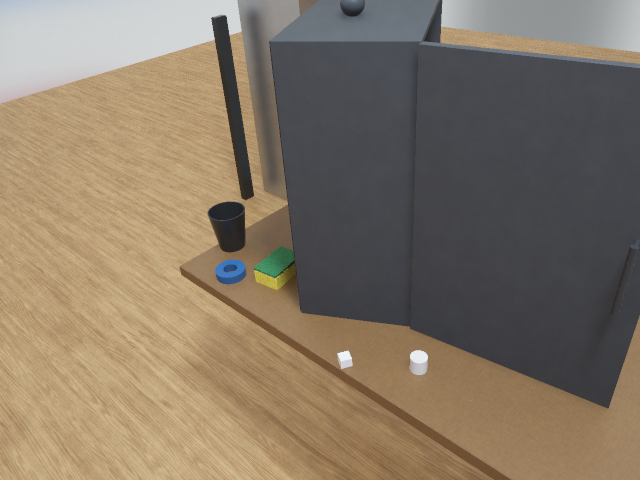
By my estimate, the cup seen at (229, 228) is 132 cm from the camera.
The straight-line distance between the cup seen at (229, 228) and the cylinder seen at (418, 362) is 57 cm.
The sponge seen at (276, 268) sits 123 cm from the camera.
Seen from the camera, of point (268, 87) and the cylinder seen at (418, 362) the further one is point (268, 87).
Point (396, 274) sits 104 cm from the camera.
The estimated depth of point (279, 196) from the camera is 301 cm.
Seen from the camera, point (518, 245) lies at a depth of 86 cm.
